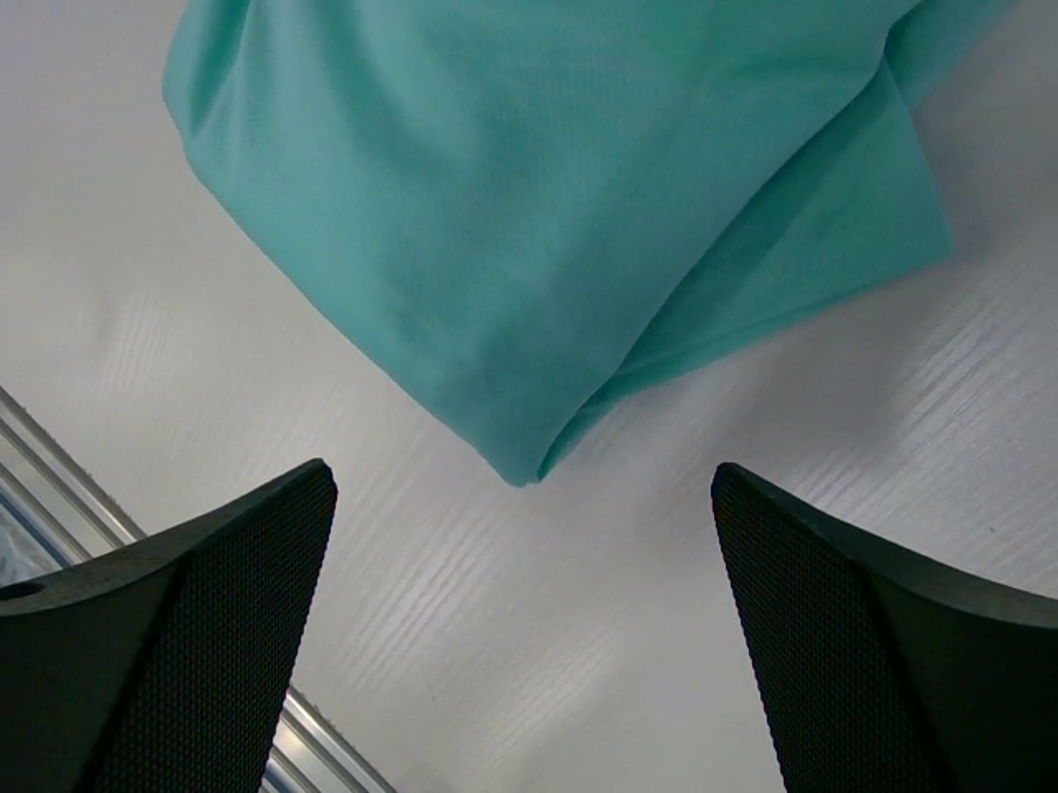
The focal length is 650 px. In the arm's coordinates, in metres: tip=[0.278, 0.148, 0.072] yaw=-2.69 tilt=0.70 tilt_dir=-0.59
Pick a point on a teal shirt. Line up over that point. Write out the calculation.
Teal shirt: at (549, 205)
Where the gripper would land: (566, 431)
Error right in the image ≈ -0.003 m
Error up in the image ≈ 0.059 m
Image right, in the arm's axes = (cos(yaw), sin(yaw)) = (cos(-2.69), sin(-2.69)) = (-0.900, -0.436)
Image up, in the arm's axes = (-sin(yaw), cos(yaw)) = (0.436, -0.900)
Move = error right · image right + error up · image up = -0.003 · (-0.900, -0.436) + 0.059 · (0.436, -0.900) = (0.028, -0.052) m
Target = tip + move = (0.278, 0.148) + (0.028, -0.052) = (0.306, 0.096) m
Length of the move = √(0.028² + (-0.052)²) = 0.059 m
Already lined up (within 0.02 m)? 0.059 ≥ 0.02, so no
